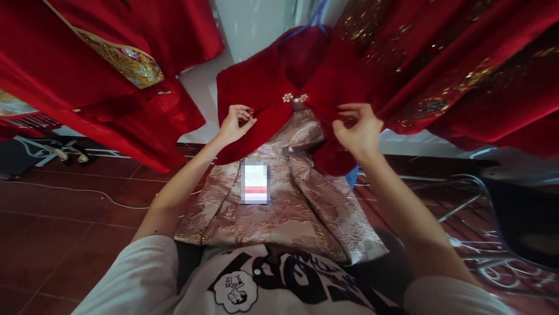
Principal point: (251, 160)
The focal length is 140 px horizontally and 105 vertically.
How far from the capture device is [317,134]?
1.265 feet

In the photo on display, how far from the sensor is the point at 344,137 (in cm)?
26.3

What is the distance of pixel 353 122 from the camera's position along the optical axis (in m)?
0.28

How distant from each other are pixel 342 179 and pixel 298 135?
0.24 meters

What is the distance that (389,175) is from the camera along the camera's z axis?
9.62 inches

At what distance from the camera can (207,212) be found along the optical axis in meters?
0.33

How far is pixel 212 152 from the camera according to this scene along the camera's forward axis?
332 mm

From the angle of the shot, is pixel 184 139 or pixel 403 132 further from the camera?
pixel 184 139

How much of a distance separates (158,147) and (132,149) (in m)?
0.14

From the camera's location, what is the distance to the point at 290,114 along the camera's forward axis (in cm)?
35.6

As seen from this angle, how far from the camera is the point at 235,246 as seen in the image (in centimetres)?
26.4

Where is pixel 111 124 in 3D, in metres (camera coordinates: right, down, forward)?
(-0.469, -0.162, 0.478)

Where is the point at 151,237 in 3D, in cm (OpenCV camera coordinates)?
(-14.5, 14.8, 20.8)

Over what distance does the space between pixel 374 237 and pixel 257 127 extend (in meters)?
0.43

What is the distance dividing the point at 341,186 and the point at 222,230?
1.191 feet

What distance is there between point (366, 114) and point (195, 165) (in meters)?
0.35

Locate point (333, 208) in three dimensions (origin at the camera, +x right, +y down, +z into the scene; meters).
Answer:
(0.198, 0.152, 0.343)

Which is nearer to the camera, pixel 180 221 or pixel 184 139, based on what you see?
pixel 180 221

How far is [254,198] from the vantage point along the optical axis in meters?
0.39

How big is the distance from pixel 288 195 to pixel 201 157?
0.844 ft
